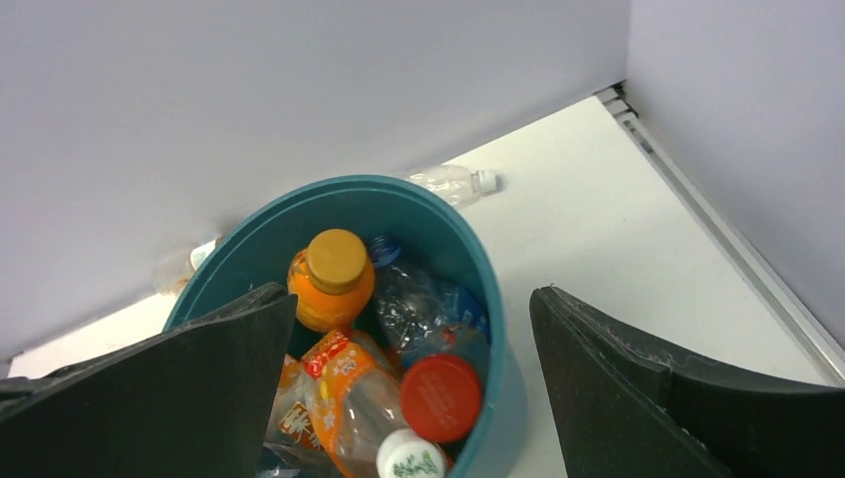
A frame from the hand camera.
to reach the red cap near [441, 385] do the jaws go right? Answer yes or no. yes
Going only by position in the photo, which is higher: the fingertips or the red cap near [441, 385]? In the photo, the fingertips appear higher than the red cap near [441, 385].
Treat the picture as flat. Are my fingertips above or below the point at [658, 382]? In the picture, the fingertips are above the point at [658, 382].
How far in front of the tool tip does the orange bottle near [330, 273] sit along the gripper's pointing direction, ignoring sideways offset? The orange bottle near [330, 273] is 7.8 centimeters ahead.
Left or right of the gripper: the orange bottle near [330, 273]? Should be left.
